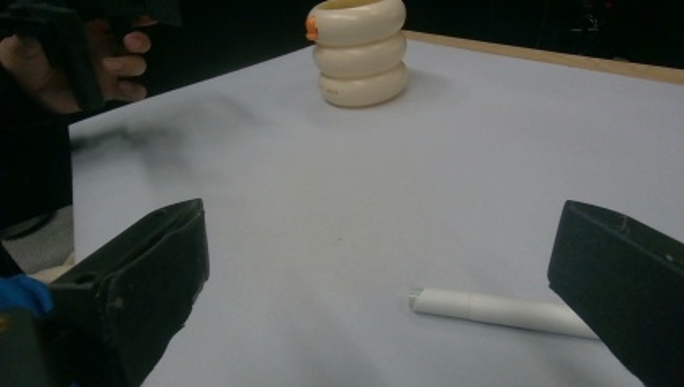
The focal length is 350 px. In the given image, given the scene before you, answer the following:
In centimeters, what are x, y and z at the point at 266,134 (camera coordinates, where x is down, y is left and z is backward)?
(-6.1, 7.7, -36.3)

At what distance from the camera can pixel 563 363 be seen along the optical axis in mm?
147

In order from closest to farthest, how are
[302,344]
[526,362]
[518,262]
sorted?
[526,362] < [302,344] < [518,262]

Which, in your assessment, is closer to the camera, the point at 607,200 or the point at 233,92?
the point at 607,200

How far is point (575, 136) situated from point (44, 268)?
61.27 inches

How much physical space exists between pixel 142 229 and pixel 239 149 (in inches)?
11.27

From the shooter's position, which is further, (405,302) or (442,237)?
(442,237)

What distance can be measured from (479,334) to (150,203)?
26.6 centimetres

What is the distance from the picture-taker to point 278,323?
183 mm

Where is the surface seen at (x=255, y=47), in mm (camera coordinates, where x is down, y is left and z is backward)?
(-274, 161, -657)

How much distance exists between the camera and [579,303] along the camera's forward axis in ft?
0.26

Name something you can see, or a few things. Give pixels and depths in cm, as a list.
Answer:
- stick [500, 310]: 16.0 cm

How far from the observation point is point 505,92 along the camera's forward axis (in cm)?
36.1

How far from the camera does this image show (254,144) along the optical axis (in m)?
0.35

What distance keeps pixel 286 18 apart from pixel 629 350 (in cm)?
71.6

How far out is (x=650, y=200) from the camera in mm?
213

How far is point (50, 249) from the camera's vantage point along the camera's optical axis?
127.9 centimetres

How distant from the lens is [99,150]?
40.0 centimetres
